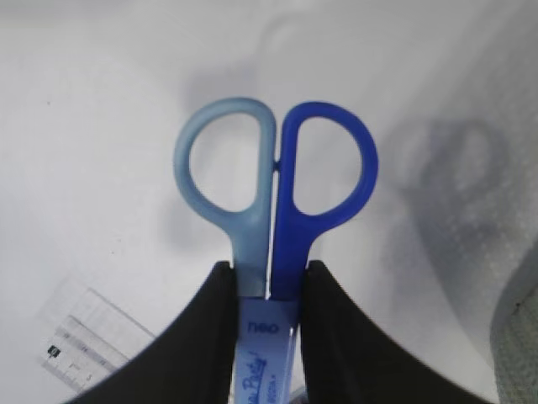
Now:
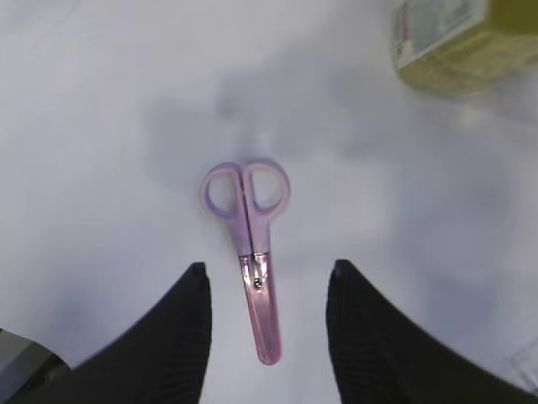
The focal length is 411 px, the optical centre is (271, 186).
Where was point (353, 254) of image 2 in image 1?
out of view
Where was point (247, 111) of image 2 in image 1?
out of view
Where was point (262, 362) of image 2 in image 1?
out of view
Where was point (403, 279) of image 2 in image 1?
out of view
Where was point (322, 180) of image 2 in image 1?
out of view
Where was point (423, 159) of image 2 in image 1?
out of view
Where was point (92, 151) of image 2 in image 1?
out of view
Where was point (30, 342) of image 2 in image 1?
out of view
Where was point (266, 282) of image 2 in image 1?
out of view
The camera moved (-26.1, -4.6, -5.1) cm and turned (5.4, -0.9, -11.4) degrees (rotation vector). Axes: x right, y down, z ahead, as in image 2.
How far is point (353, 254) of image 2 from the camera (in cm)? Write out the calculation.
In image 1: out of view, so can't triangulate
Depth ≈ 24.9 cm
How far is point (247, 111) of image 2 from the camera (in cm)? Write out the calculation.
In image 1: out of view, so can't triangulate
Depth ≈ 24.8 cm
